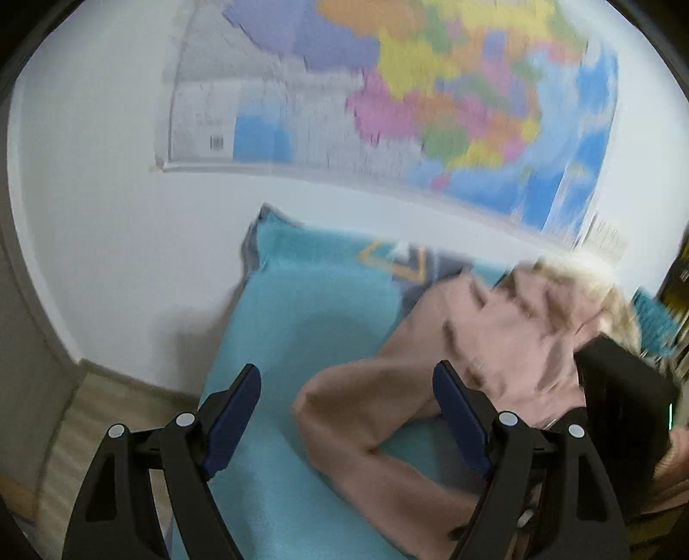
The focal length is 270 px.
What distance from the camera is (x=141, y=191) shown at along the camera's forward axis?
15.29 inches

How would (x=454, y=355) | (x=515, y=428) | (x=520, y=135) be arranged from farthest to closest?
1. (x=520, y=135)
2. (x=454, y=355)
3. (x=515, y=428)

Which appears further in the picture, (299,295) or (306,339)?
(299,295)

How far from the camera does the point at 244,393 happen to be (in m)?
0.10

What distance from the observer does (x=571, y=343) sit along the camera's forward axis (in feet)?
1.06

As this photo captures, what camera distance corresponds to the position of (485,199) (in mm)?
415

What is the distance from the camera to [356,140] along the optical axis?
14.39 inches

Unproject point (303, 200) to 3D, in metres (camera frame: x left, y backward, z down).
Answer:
(0.073, -0.427, -0.169)

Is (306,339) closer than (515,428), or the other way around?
(515,428)

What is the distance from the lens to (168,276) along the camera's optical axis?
51.3 cm

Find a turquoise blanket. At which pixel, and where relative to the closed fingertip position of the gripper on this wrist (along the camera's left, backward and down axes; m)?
[302, 310], offset (0.057, -0.206, -0.019)

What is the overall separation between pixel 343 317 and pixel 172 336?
57.1 cm

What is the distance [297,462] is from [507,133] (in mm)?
558

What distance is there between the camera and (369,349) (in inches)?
11.97

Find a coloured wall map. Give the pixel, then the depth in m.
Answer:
(431,108), 0.327 m

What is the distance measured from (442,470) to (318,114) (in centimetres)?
48.8

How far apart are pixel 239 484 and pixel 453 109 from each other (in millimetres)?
548

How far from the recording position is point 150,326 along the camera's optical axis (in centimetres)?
60.9

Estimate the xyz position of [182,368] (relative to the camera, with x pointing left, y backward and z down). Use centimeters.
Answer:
(52.9, -71.2, 22.6)
